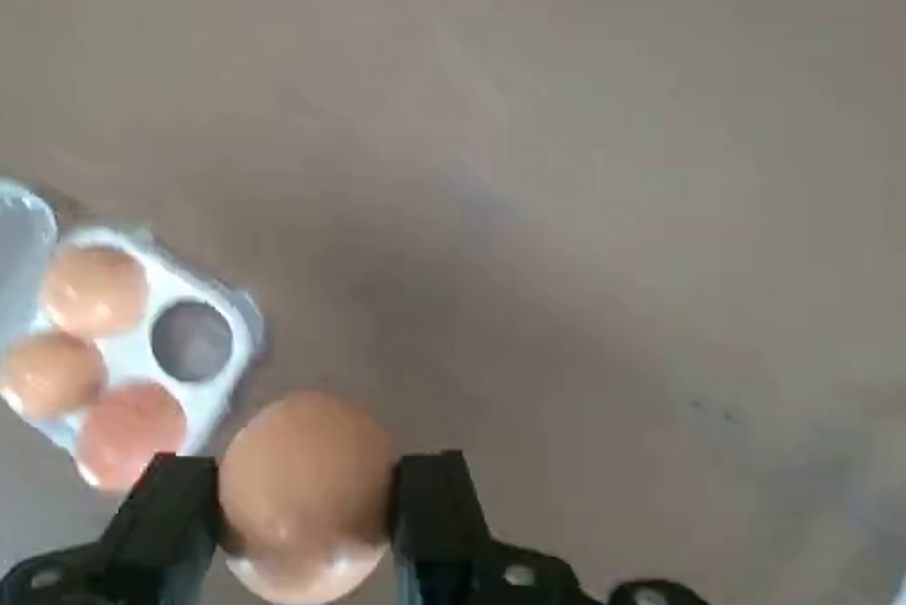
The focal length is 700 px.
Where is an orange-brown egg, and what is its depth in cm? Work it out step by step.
Location: (51, 372)
Edges: (35, 336), (66, 412)
Size in pixels = √((66 - 35)² + (412 - 336)²) = 82 px
Real size ≈ 3.7 cm
Distance = focal length × real size / size in pixels = 700 × 3.7 / 82 = 31.6 cm
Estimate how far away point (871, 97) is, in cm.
29.2
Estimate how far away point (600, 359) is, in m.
0.322
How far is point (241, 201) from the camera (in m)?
0.339
